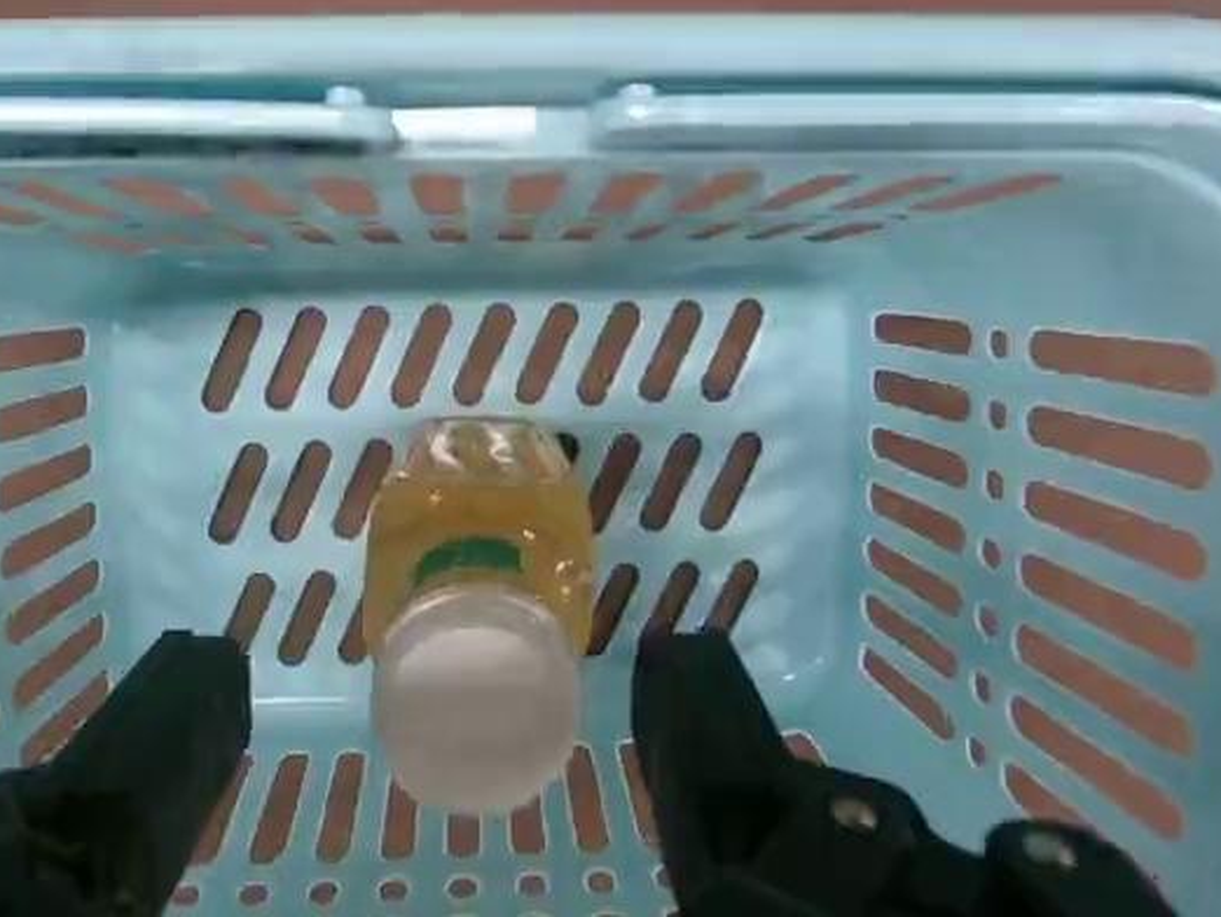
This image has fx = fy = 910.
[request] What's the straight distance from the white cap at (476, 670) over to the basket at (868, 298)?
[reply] 8.0 inches
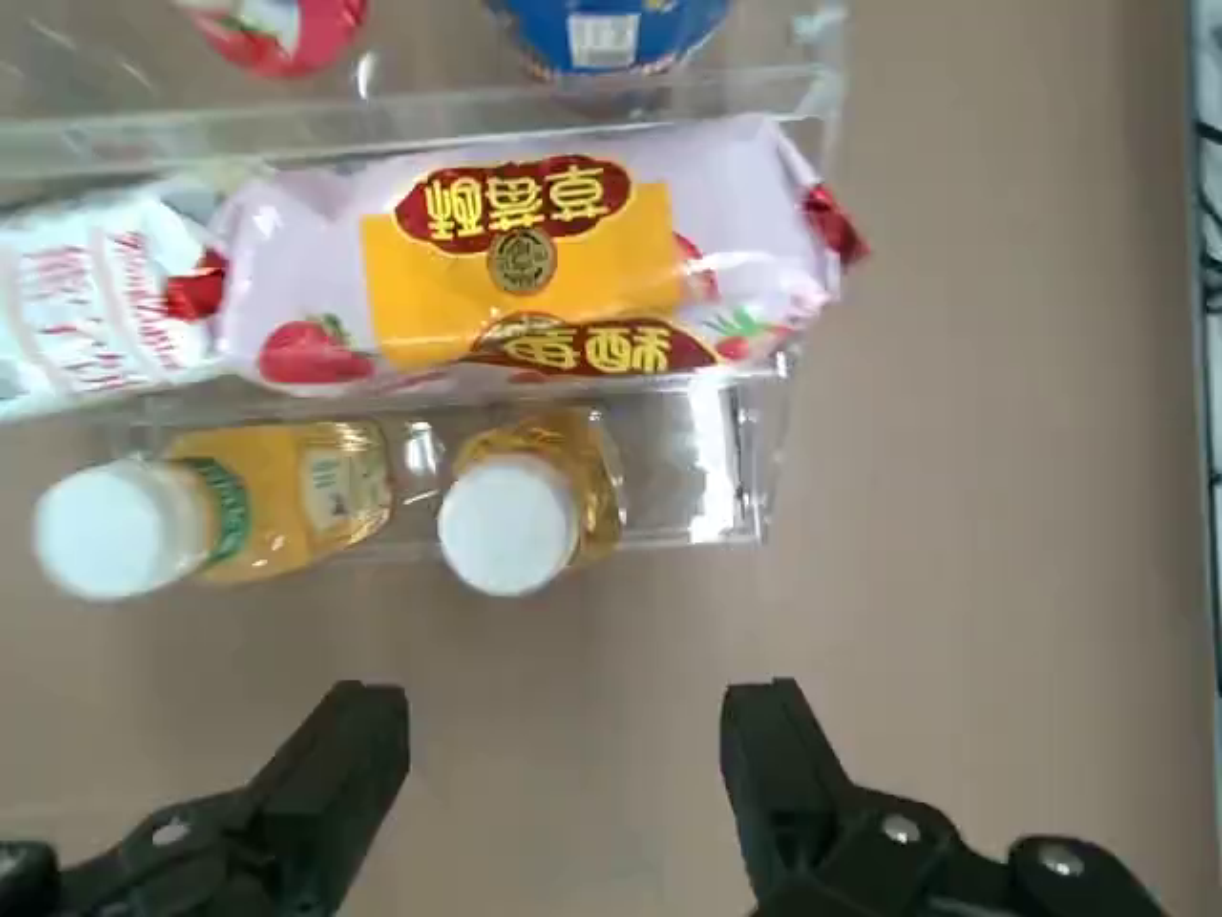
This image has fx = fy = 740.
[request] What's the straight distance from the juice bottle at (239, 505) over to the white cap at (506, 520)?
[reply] 4.3 inches
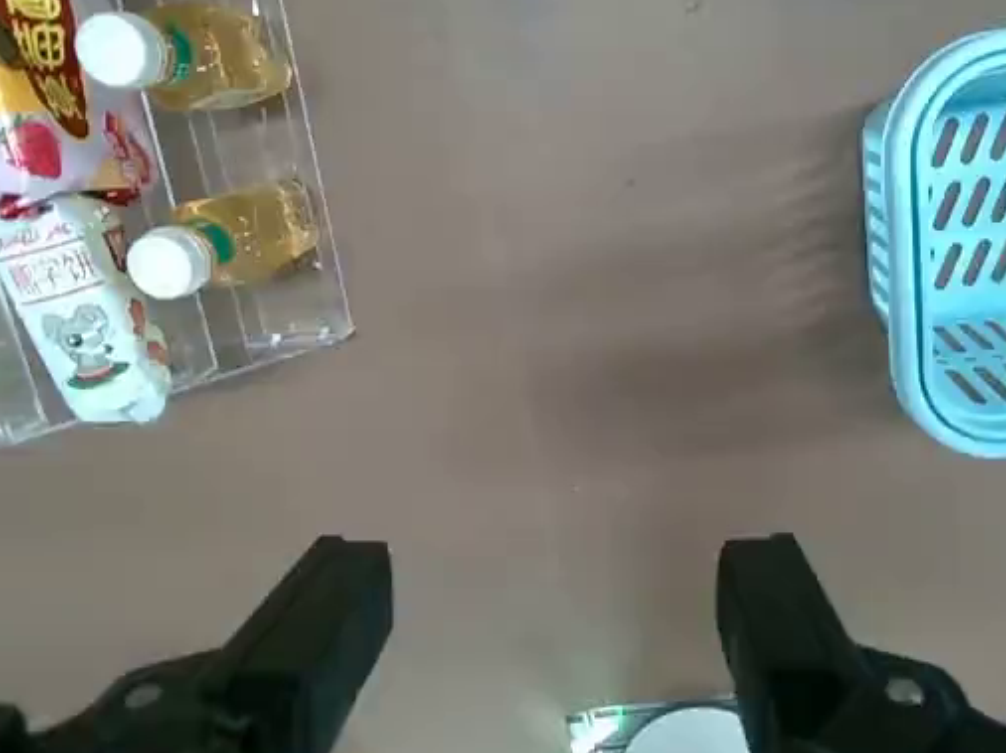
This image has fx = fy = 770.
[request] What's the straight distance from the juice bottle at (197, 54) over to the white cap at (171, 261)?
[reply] 5.1 inches
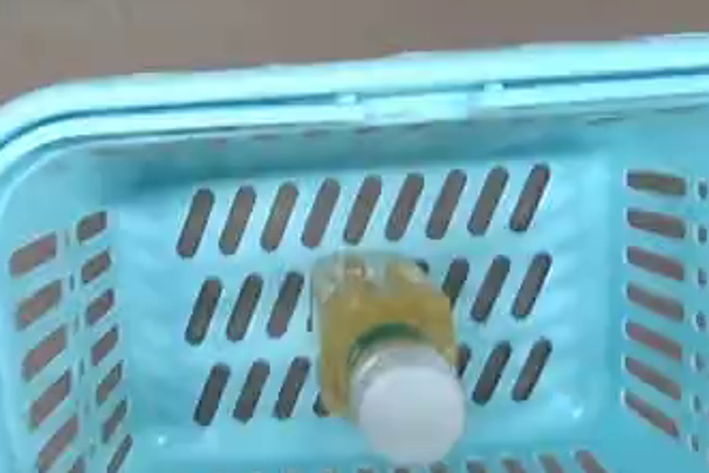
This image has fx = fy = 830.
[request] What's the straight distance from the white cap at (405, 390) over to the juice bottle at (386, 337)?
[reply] 1.3 inches
